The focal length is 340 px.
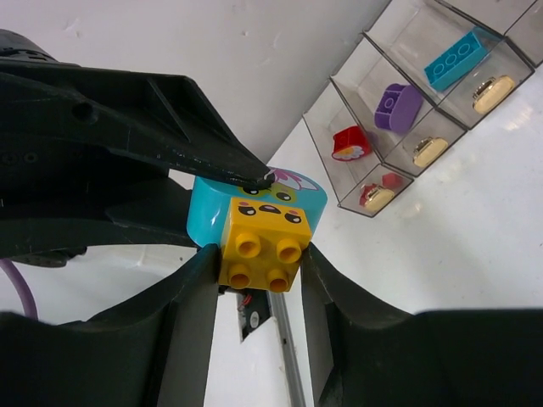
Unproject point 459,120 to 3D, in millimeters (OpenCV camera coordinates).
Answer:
(202, -92, 360)

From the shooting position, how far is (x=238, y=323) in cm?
69.5

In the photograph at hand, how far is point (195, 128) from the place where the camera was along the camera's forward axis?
0.16m

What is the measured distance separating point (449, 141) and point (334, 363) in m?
0.38

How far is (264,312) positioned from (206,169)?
52.3cm

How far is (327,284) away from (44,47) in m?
0.70

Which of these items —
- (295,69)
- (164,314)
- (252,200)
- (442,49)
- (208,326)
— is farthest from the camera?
(295,69)

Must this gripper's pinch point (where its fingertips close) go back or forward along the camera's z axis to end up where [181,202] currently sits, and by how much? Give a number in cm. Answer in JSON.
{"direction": "forward", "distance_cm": 3.6}

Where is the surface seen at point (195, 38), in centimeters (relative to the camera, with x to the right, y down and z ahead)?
(-14.4, -31.1, 61.9)

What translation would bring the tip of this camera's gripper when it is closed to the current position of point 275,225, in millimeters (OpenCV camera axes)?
(6, -12, -21)

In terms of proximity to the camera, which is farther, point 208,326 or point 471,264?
point 471,264

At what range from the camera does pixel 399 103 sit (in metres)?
0.42

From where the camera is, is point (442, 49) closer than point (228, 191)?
No

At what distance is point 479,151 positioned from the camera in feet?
1.18

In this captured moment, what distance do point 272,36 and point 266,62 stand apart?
0.05 m

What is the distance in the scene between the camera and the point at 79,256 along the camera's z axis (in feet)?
1.59

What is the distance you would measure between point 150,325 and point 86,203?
11.9 centimetres

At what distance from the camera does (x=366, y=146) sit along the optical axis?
475 millimetres

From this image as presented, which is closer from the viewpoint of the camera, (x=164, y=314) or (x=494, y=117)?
(x=164, y=314)

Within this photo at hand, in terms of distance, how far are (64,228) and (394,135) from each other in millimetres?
416

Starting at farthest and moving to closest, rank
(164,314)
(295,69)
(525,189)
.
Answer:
(295,69) → (525,189) → (164,314)

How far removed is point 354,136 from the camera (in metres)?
0.47

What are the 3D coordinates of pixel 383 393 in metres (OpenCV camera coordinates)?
(0.016, 0.027, 0.048)

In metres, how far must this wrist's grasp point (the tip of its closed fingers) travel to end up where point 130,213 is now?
0.07

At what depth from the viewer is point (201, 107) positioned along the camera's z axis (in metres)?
0.17

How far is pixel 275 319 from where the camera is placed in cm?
58.5

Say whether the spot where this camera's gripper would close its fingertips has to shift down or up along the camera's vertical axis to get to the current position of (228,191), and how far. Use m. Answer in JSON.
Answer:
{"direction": "up", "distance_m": 0.025}
